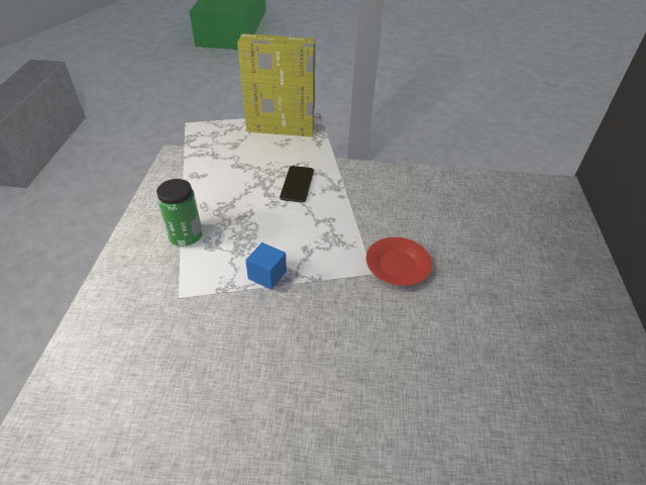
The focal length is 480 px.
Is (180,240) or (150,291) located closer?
(150,291)

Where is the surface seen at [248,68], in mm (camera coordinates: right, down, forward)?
(-203, -476, 1311)

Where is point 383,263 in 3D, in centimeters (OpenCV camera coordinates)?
(13.7, 4.7, 109.0)

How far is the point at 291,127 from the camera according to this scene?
1432 millimetres

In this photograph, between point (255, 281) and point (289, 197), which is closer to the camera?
point (255, 281)

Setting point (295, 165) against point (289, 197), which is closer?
point (289, 197)

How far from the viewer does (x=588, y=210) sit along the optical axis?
1.24 meters

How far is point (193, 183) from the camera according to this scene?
4.199 feet

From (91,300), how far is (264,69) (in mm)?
743

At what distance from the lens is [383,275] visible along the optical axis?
1.05 meters

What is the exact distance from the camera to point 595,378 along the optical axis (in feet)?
2.97

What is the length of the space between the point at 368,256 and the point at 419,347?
242mm

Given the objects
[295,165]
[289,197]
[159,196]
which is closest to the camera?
[159,196]

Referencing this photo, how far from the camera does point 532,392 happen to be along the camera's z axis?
2.892 feet

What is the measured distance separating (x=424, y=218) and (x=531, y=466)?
60.3cm

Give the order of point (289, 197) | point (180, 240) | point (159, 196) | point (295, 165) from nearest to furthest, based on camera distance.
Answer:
point (159, 196)
point (180, 240)
point (289, 197)
point (295, 165)

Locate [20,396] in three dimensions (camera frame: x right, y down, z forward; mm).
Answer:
(-538, 274, 853)

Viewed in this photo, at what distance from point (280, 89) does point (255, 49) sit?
0.13 m

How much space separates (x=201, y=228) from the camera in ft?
3.70

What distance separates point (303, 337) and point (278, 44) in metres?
0.77

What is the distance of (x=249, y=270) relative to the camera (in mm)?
1026

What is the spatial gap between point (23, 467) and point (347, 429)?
52.7 cm

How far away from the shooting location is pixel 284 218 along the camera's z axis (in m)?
1.19
